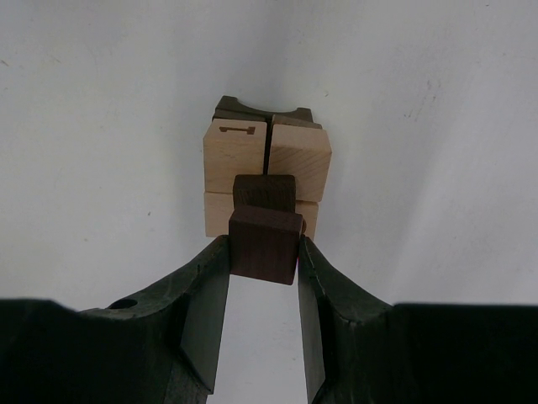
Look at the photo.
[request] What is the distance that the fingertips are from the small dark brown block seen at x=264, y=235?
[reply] The gap is 1.5 cm.
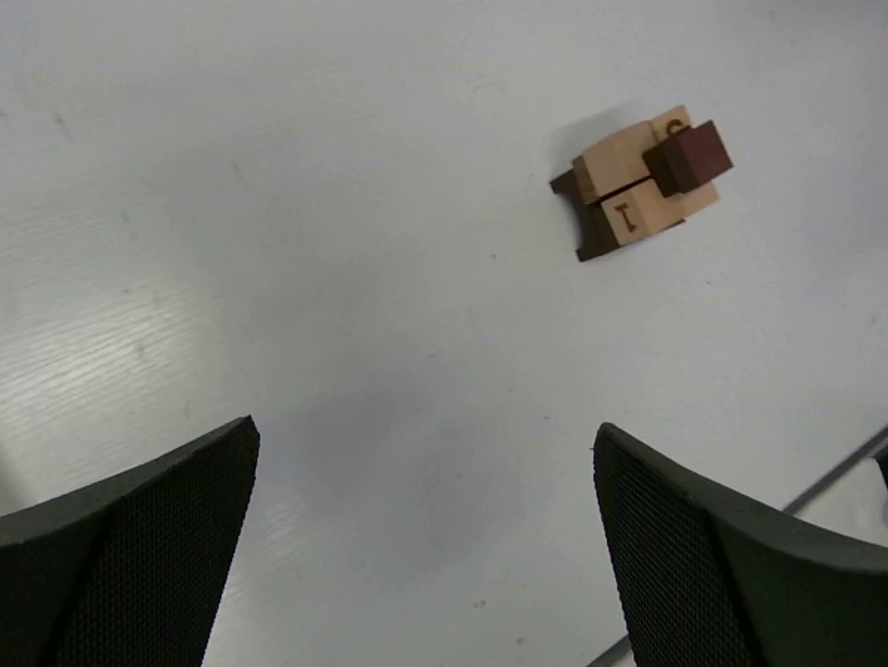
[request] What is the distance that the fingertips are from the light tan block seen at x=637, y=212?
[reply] The gap is 24.5 cm.
